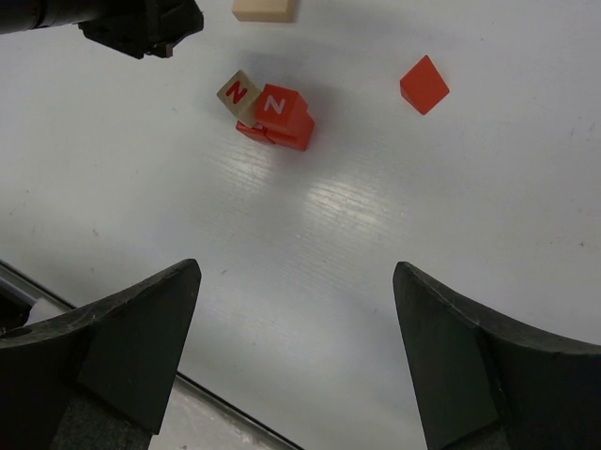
Does moving the red roof-shaped block located at x=424, y=88 leftward, as the camera sees it, eat into the gap between it and the red lettered cube located at x=257, y=133? Answer: yes
A tool is carried from the red roof-shaped block located at x=424, y=88 straight over to the tan block located at x=238, y=94. Does it head right or left in the picture? Answer: left
If you had to nudge the tan block located at x=238, y=94 out of the gripper's reach, which direction, right or left, in the camera frame would you nudge it? Answer: left
